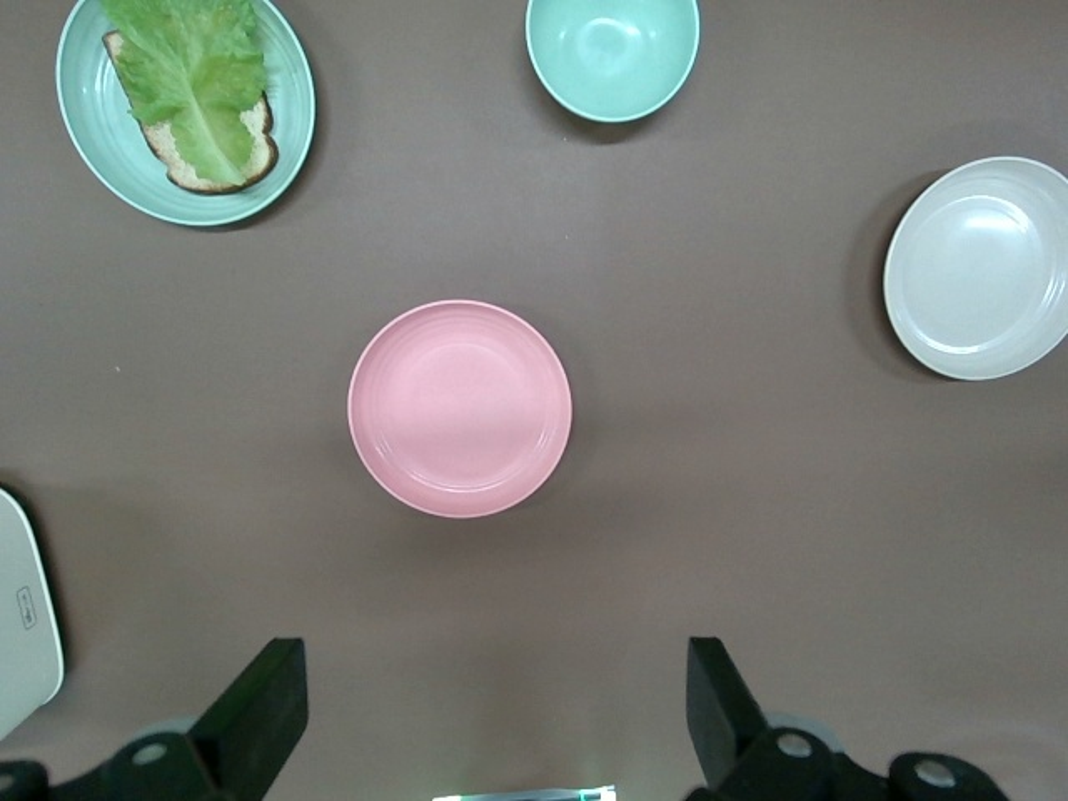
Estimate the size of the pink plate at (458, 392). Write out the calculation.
Real size ≈ 19.7 cm
Edge pixels: (349, 408), (571, 408)
Size in the image = 571 - 349 = 222 px
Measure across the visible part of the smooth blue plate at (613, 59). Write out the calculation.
Real size ≈ 12.7 cm
Edge pixels: (531, 60), (693, 60)
Size in the image = 693 - 531 = 162 px
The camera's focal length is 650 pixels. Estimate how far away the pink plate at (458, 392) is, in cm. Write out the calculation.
Distance from the camera = focal length · real size / size in the image = 650 · 19.7 / 222 = 57.7 cm
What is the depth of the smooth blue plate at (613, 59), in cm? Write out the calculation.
Distance from the camera = focal length · real size / size in the image = 650 · 12.7 / 162 = 51.0 cm
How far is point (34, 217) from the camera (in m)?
0.549
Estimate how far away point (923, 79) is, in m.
0.560
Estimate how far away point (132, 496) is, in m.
0.602
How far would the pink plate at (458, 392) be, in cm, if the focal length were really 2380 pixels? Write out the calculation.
Distance from the camera = focal length · real size / size in the image = 2380 · 19.7 / 222 = 211.2 cm
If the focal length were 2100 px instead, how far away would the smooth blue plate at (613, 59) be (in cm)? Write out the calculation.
Distance from the camera = focal length · real size / size in the image = 2100 · 12.7 / 162 = 164.6 cm
